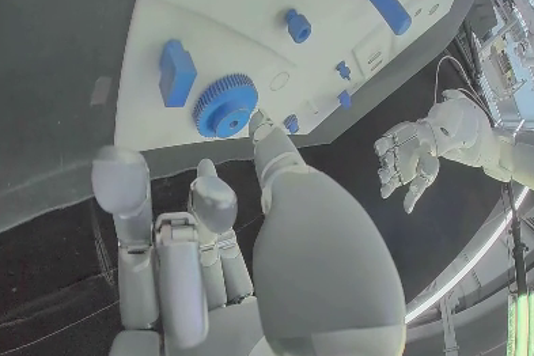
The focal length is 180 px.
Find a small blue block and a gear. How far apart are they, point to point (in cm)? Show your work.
Small blue block: at (177, 72), depth: about 7.5 cm
Gear: at (224, 103), depth: about 13.6 cm
Offset across the image: about 1.6 cm
Depth offset = 13.6 - 7.5 = 6.1 cm
Distance = sqrt(offset across the image^2 + depth offset^2) = sqrt(1.6^2 + 6.1^2) = 6.3 cm
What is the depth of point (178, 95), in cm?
8.6
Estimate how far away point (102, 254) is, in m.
0.48
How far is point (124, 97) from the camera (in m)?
0.09
